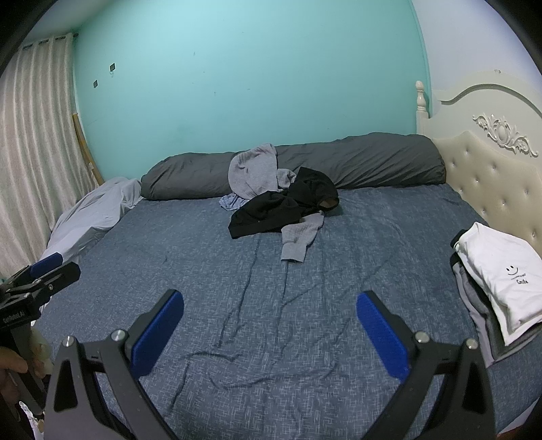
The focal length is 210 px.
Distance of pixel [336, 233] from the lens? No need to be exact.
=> 72 cm from the camera.
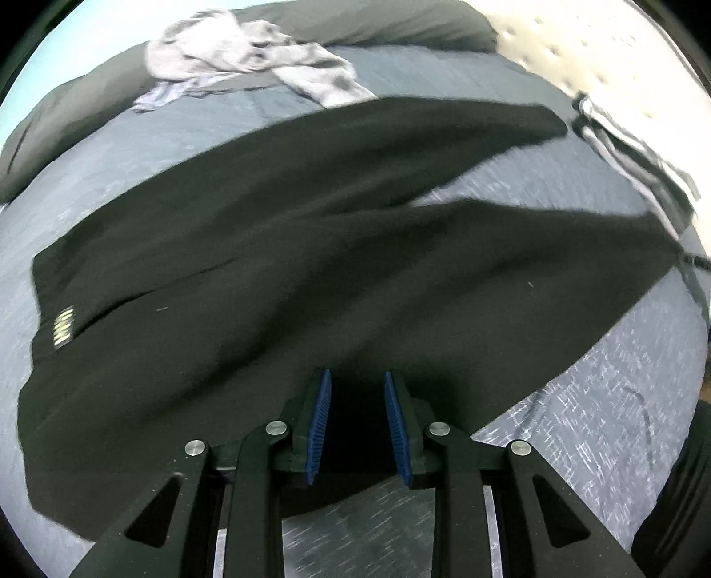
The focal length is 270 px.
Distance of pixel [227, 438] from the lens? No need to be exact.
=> 13 cm from the camera.
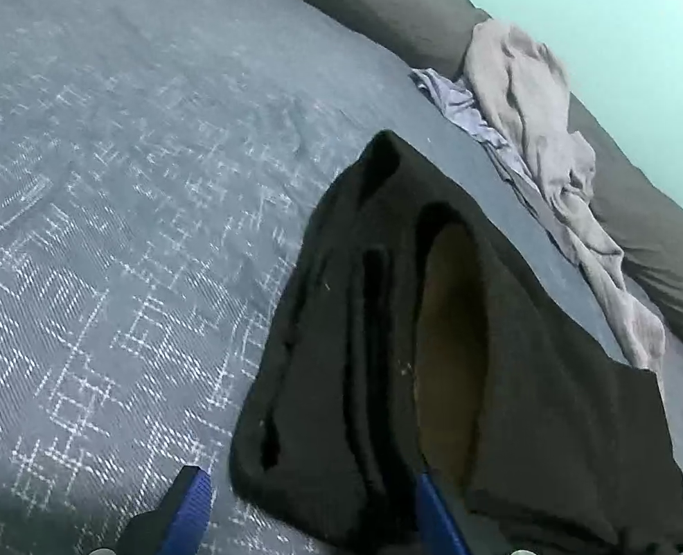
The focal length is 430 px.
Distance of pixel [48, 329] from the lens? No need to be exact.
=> 12 cm from the camera.
